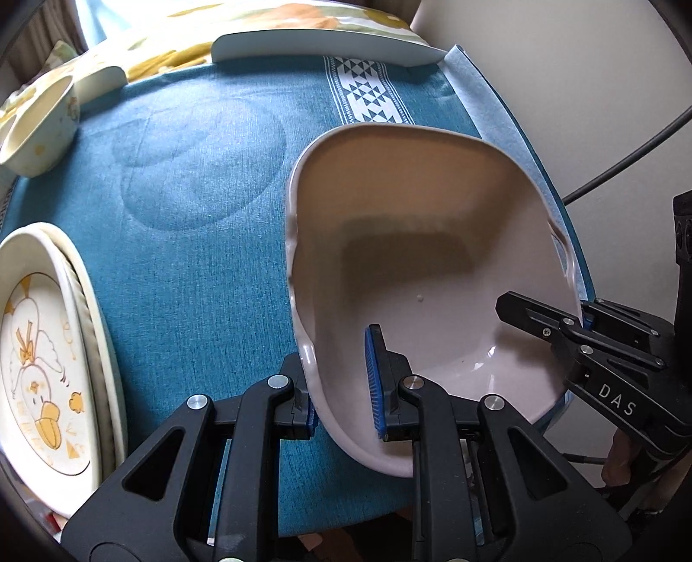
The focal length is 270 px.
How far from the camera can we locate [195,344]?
120 mm

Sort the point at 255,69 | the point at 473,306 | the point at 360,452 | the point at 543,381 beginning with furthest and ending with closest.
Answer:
the point at 255,69 → the point at 473,306 → the point at 543,381 → the point at 360,452

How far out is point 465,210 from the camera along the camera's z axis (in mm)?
163

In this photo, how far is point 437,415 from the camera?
0.063 m

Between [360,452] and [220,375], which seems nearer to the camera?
[360,452]

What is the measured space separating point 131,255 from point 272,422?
0.137m

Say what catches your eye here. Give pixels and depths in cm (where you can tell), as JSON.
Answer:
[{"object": "dish", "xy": [431, 268], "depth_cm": 16.4}, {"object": "blue cloth", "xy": [194, 217], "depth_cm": 14.3}, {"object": "plates", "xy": [46, 353]}, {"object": "bowl", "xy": [38, 125]}]

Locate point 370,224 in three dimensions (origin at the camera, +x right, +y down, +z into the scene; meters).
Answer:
(0.014, -0.025, 0.160)

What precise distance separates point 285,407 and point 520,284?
0.149m

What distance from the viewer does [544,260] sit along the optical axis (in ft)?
0.419

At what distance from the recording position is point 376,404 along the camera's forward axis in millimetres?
75

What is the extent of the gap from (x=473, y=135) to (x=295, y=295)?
0.799 feet

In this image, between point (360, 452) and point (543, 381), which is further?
point (543, 381)

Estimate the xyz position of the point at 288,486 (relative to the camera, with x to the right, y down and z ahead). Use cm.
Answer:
(-3.1, 11.8, 10.3)

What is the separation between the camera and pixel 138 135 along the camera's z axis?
0.498 feet

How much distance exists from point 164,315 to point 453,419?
14.3 centimetres

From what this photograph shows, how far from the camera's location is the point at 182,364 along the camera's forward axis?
0.376 ft

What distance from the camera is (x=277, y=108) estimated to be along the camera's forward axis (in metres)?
0.186
